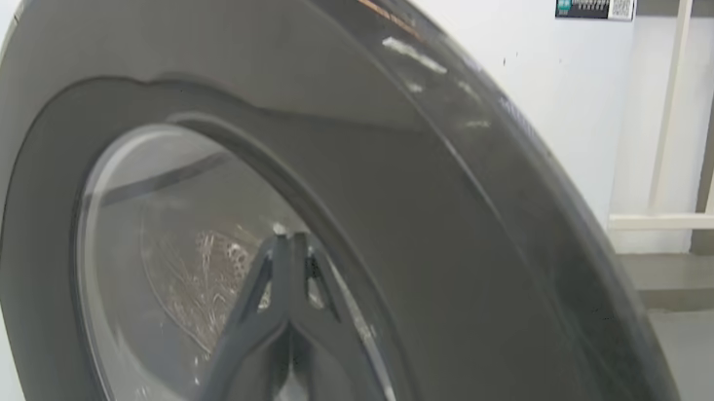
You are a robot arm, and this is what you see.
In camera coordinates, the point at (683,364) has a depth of 1.2 m.
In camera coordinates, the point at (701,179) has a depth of 1.5 m.
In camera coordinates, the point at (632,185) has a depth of 1.4 m.
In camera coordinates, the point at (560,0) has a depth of 0.4 m.
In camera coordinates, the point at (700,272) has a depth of 1.5 m.
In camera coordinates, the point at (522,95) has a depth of 0.4 m.
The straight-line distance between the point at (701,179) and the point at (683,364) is 0.6 m.
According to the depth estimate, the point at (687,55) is 1.4 m from the camera.
